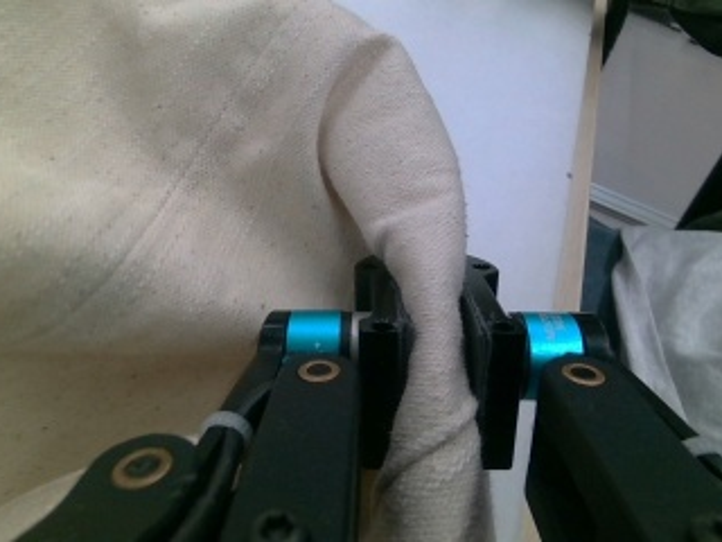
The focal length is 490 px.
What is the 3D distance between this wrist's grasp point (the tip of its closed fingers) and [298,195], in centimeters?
6.8

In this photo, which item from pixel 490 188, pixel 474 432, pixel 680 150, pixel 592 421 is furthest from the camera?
pixel 680 150

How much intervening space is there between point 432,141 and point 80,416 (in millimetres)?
120

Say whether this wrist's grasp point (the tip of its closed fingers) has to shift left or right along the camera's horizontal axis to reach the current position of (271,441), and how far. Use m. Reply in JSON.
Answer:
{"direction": "left", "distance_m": 0.024}

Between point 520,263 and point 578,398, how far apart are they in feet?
0.447

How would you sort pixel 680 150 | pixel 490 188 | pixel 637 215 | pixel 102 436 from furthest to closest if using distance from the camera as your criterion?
1. pixel 680 150
2. pixel 637 215
3. pixel 490 188
4. pixel 102 436

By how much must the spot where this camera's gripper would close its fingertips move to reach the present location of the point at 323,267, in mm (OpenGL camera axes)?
(-25, 9, -52)

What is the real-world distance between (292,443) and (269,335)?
0.031 metres

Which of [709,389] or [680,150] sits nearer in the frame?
[709,389]

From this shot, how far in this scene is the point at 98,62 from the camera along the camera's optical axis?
0.518 feet

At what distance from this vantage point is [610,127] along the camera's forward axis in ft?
5.404

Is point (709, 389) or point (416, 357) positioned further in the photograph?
point (709, 389)

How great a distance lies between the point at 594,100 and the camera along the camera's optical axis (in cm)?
30.3

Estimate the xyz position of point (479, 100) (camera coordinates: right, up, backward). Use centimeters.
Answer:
(6.7, 9.6, -27.3)

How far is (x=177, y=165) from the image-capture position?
0.522 ft

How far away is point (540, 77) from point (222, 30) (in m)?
0.225

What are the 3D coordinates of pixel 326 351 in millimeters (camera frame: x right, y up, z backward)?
(-6, -14, -85)

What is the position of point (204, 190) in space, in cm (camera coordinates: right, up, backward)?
(-5.1, 2.6, -16.1)

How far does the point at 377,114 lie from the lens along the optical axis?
0.465ft

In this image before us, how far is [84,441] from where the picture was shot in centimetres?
13.4

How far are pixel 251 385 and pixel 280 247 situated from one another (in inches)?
3.60

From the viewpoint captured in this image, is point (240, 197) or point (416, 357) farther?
point (240, 197)

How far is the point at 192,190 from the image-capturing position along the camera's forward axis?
0.520 ft

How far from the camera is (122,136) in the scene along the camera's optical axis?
0.156 metres

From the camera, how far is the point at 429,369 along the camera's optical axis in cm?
8.8

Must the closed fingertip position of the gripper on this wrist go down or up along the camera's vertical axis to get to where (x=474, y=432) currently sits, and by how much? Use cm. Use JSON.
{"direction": "down", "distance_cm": 2.1}

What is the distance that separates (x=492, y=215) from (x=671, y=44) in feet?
9.215
